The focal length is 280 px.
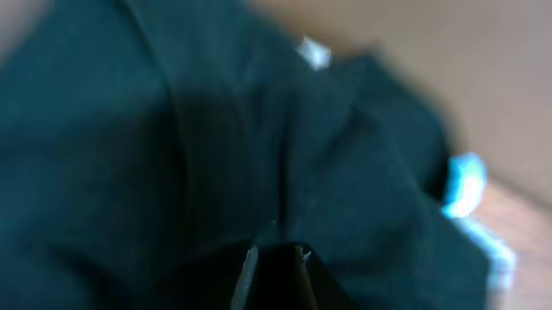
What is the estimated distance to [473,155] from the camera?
271mm

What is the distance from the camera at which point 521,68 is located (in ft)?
0.59

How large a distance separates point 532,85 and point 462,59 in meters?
0.04

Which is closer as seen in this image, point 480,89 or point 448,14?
point 448,14

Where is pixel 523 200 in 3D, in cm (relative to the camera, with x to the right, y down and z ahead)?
(25.1, 4.5, 28.2)

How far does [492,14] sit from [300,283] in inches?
7.60

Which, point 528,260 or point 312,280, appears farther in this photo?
point 528,260

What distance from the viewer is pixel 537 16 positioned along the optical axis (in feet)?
0.50

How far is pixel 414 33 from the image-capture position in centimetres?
20.3

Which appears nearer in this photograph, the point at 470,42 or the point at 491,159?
the point at 470,42

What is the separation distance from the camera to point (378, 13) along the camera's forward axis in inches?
8.18

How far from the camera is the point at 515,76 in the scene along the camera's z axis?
185mm

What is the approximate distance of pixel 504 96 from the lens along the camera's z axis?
0.660 feet

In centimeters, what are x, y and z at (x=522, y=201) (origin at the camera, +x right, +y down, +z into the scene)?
(24.9, 4.6, 28.2)

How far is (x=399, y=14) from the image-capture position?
0.20m

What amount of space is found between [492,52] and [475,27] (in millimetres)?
22

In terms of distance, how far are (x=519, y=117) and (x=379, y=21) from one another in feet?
0.42
